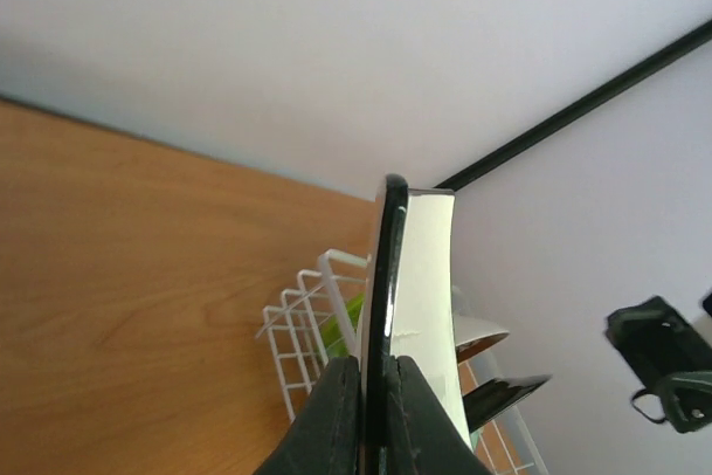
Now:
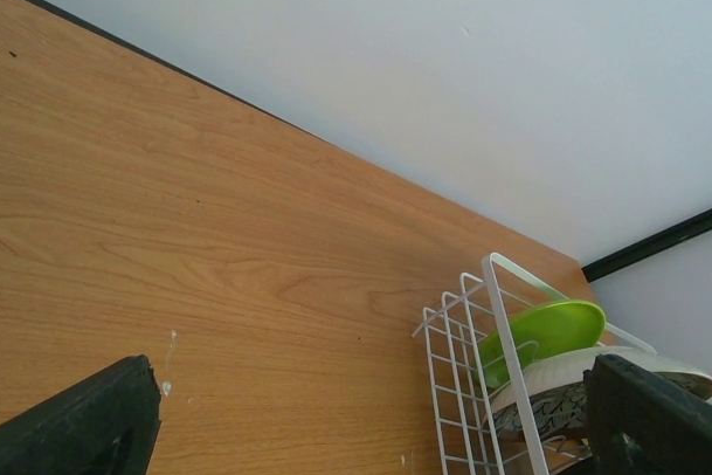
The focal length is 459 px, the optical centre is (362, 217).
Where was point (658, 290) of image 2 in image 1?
[458, 225]
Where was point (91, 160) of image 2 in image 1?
out of view
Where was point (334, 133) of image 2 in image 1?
[136, 124]
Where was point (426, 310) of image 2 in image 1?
[267, 310]
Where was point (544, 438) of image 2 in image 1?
hidden
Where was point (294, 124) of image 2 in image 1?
[81, 118]
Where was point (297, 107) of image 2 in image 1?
[82, 99]
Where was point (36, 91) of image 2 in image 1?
out of view
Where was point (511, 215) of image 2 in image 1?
[333, 179]
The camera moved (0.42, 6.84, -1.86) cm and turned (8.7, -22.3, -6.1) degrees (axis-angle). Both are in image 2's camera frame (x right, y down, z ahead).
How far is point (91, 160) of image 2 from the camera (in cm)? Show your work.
Match in image 1: out of view, so can't triangulate
Depth ≈ 32.1 cm
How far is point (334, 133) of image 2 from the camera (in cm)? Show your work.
Match in image 1: (136, 124)
Lens distortion: small
Without the rotation = (136, 124) rotated by (-8.7, 22.3, 6.1) degrees = (339, 189)
Parallax in y = 189 - 133 = 56 px
Pixels from centre = 189 - 217 = -28 px
Depth = (focal length · move down - pixels from centre · move ahead) / parallax = (459 · 6.84 - (-28) · (-1.86)) / 56 = (3139.56 - 52.08) / 56 = 3087.48 / 56 = 55.1 cm
